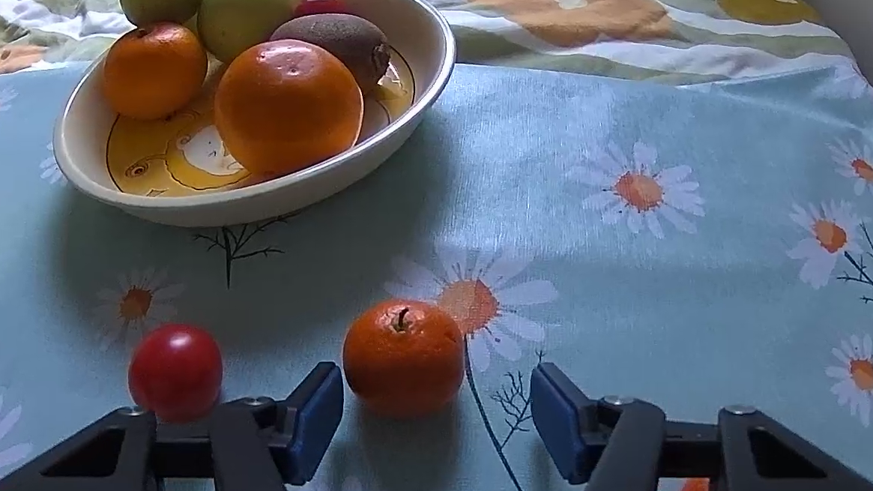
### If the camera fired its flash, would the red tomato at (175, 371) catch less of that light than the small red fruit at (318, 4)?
no

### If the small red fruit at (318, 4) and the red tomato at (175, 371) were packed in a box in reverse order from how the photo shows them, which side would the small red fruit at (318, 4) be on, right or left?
left

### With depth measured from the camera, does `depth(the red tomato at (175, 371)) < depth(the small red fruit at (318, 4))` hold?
yes

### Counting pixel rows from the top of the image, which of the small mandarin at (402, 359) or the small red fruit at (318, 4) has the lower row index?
the small red fruit

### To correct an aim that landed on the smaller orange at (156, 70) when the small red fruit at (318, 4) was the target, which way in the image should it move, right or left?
right

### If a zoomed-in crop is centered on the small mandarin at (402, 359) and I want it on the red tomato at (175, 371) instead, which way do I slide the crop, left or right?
left

